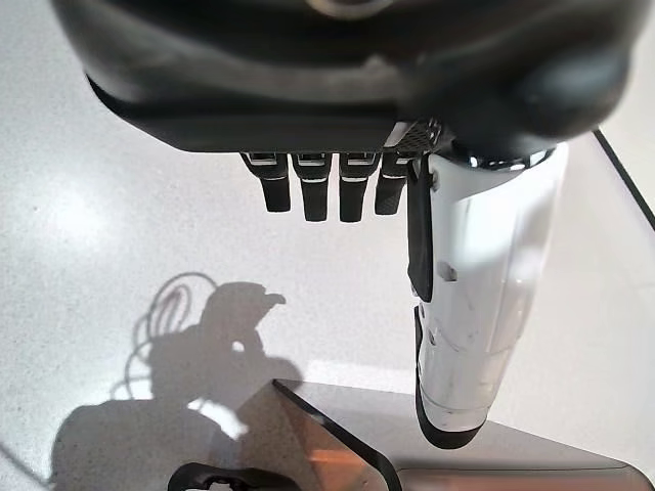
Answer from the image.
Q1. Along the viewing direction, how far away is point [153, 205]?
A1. 548 mm.

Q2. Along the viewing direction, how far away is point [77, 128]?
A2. 552 mm.

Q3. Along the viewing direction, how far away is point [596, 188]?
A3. 1171 mm.

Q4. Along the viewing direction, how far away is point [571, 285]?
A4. 919 mm.

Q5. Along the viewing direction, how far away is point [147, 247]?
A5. 521 mm.

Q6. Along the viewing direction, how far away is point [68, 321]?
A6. 447 mm.

